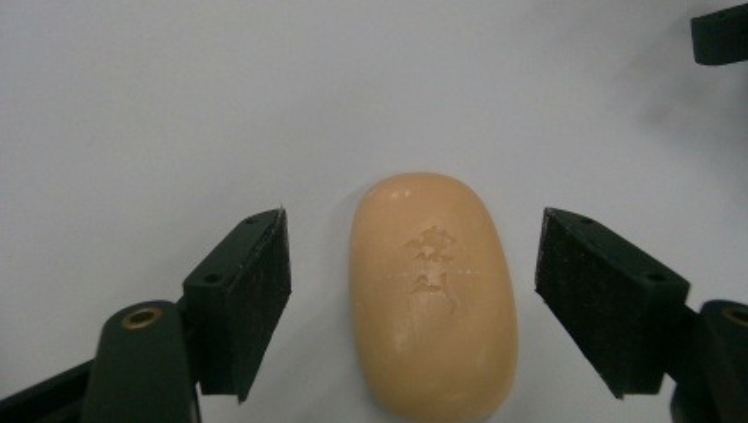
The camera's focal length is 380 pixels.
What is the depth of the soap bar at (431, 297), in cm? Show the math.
Real size ≈ 5.5 cm
Endpoints: (351, 308), (510, 288)
Apparent size = √((510 − 351)² + (308 − 288)²) = 160 px
Distance = focal length × real size ÷ apparent size = 380 × 5.5 ÷ 160 = 13.1 cm
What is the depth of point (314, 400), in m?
0.131
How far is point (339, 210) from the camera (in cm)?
16.8
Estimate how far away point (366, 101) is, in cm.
20.0
